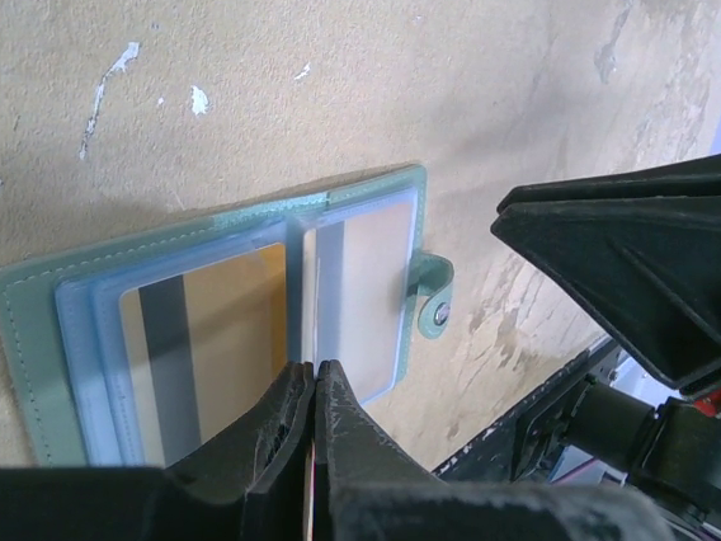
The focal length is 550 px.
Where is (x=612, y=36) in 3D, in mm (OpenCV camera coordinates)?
(145, -135, 319)

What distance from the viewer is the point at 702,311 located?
172 millimetres

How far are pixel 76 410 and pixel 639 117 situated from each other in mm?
404

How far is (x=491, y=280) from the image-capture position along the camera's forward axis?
31.1 centimetres

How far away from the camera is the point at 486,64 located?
9.26 inches

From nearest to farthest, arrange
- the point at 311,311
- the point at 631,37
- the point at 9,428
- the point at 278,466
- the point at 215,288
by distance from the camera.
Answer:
the point at 278,466 → the point at 9,428 → the point at 215,288 → the point at 311,311 → the point at 631,37

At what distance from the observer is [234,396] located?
187mm

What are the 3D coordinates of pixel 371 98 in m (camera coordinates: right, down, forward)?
(0.003, -0.060, 0.191)

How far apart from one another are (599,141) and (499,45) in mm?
155

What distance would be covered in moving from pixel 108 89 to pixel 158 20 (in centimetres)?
2.0

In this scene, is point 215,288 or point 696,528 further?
point 696,528

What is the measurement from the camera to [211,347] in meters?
0.172

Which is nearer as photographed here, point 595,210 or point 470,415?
point 595,210

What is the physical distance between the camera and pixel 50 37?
0.113 metres

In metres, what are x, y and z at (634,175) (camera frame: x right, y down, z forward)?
(0.088, -0.030, 0.178)

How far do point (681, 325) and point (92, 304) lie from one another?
17.8 cm

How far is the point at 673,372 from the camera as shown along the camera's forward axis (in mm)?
181

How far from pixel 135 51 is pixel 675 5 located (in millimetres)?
388

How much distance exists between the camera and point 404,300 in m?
0.247

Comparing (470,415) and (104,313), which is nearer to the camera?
(104,313)

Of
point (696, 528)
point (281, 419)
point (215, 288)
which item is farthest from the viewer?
point (696, 528)

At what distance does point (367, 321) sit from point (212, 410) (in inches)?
3.04

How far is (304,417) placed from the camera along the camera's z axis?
10.0cm
